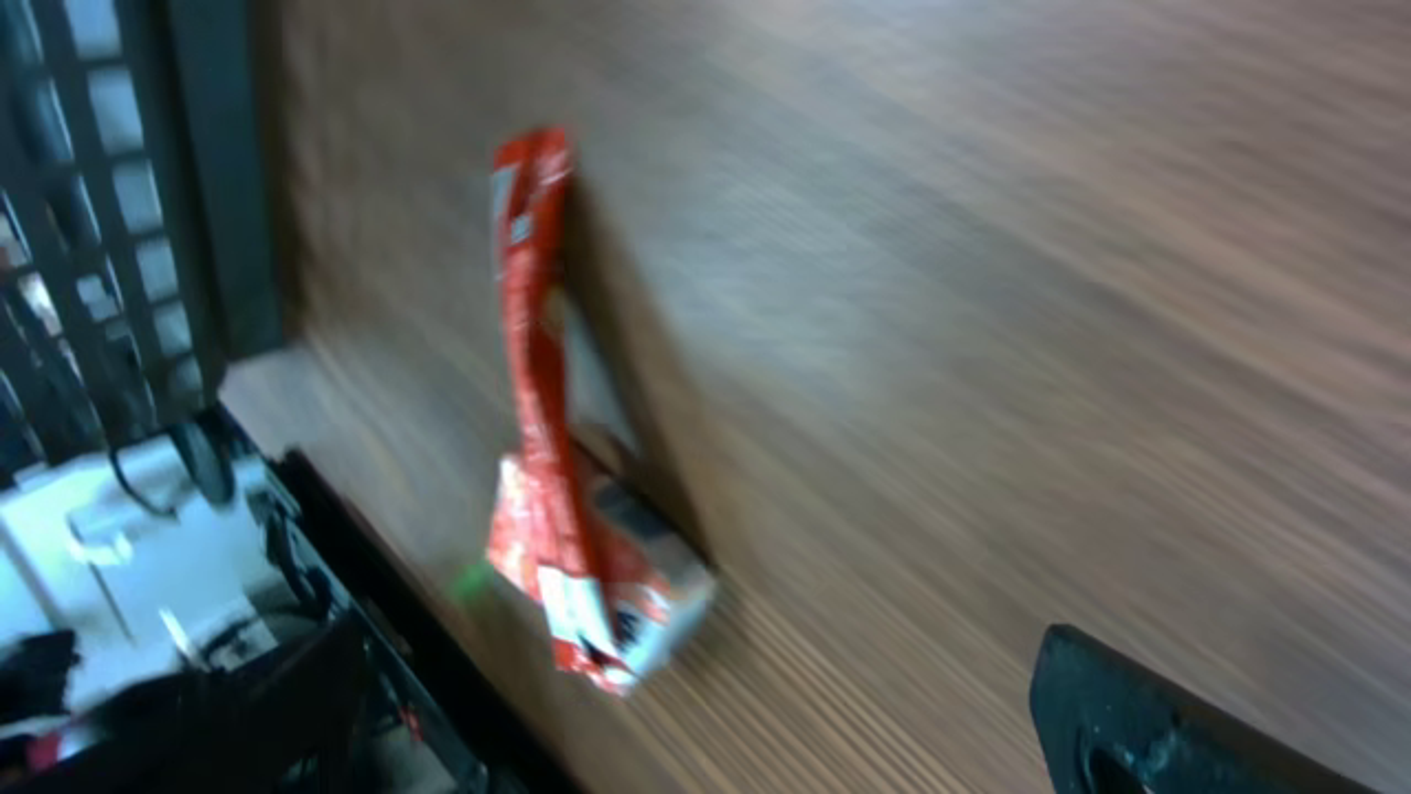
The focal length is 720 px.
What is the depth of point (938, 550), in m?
0.16
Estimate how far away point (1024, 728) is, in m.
0.16
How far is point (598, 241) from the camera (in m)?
0.20
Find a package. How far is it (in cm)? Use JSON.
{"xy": [589, 552], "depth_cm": 19.4}
